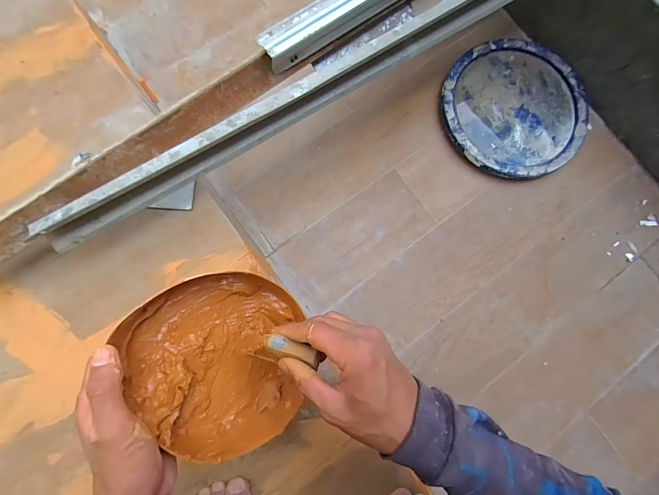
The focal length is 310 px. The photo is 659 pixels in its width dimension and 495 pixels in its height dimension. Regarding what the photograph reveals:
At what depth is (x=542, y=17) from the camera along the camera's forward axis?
66.0cm

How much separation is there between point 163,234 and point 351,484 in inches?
17.66

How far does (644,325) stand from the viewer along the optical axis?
24.99 inches

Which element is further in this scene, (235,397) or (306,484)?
(306,484)

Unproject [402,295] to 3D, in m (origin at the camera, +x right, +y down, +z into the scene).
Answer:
(0.143, 0.095, 0.603)

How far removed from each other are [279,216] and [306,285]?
0.482ft

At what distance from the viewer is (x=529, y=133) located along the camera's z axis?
646 mm

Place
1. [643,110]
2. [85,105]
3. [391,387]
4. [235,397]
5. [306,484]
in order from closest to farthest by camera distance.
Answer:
[391,387] < [235,397] < [306,484] < [85,105] < [643,110]

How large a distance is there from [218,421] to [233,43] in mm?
716

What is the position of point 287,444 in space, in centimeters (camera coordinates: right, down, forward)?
(-5.9, 27.6, 43.0)

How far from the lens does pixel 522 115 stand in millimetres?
648

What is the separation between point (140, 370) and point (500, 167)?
677mm

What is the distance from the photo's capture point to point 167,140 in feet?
1.308

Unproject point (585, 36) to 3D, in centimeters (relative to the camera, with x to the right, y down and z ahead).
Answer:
(50.1, -41.3, 60.2)

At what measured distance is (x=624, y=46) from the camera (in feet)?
1.828

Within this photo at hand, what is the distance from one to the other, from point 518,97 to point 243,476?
0.851 m

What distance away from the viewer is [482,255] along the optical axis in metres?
0.622

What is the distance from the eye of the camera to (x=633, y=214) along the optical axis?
63.8cm

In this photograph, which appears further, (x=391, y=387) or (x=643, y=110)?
(x=643, y=110)

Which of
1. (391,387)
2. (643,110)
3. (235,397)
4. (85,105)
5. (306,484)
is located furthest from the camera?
(643,110)

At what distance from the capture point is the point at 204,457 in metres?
0.274

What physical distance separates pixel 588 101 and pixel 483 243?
1.250 feet

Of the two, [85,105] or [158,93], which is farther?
[158,93]
